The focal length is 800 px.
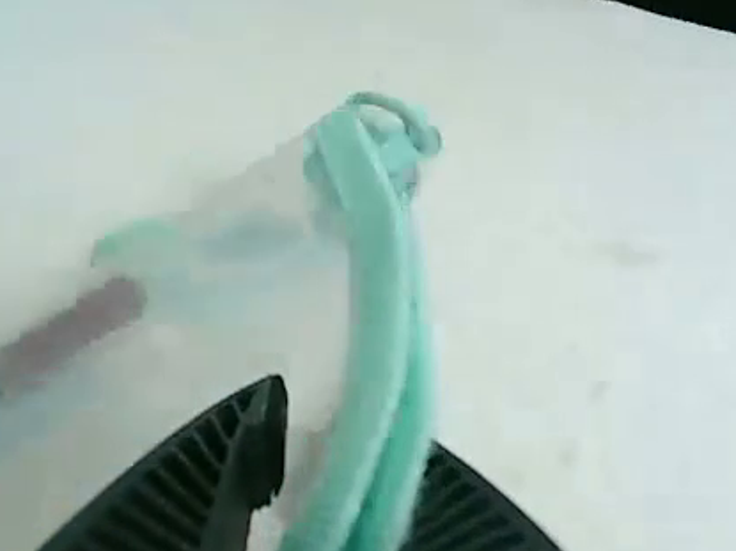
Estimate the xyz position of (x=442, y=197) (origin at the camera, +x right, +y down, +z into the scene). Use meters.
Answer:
(0.028, -0.030, 0.307)

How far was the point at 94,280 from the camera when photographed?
10.88 inches

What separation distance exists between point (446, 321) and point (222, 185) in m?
0.099

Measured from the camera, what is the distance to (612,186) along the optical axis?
12.47 inches

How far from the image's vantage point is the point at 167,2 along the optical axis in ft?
1.157

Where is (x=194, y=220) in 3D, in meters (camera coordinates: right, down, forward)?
(-0.064, -0.020, 0.293)

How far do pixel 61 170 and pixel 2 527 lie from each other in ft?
0.434

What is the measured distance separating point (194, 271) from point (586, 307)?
5.48 inches

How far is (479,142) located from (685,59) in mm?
108

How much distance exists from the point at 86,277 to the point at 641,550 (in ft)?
0.662

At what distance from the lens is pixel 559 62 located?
0.350 meters

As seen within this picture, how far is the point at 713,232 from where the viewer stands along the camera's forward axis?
12.16 inches

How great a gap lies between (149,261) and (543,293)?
141mm

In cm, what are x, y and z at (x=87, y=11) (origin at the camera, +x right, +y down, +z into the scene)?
(-12.1, -11.4, 34.6)

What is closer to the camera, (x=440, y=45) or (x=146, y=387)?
(x=146, y=387)

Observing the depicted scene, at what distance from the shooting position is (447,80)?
34.0 centimetres

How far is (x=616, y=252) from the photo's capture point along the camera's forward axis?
0.984 ft

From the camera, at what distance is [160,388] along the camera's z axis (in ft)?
0.830

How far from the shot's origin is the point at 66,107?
31.6 centimetres
